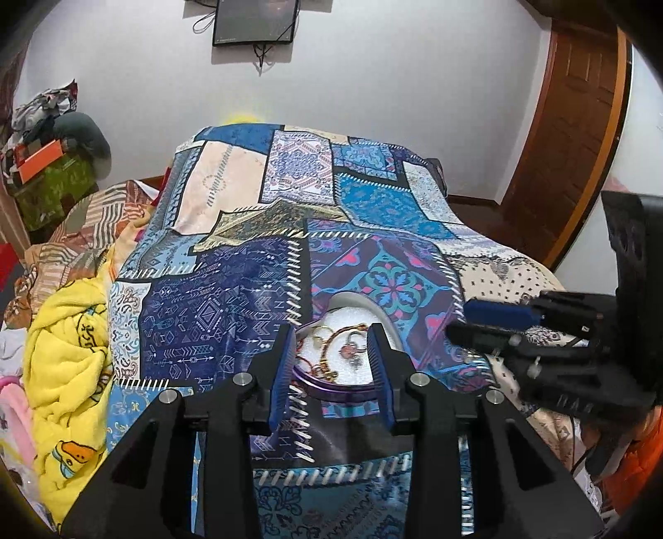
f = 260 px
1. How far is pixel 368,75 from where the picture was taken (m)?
approx. 1.106 meters
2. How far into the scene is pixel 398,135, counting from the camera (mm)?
approx. 1409 millimeters
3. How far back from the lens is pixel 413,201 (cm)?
approx. 63.6 centimeters
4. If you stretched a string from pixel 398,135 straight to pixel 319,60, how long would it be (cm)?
approx. 67.5 centimeters
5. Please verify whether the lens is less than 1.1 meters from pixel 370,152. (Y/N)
Y
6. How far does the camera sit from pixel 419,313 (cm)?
approx. 27.3 centimeters
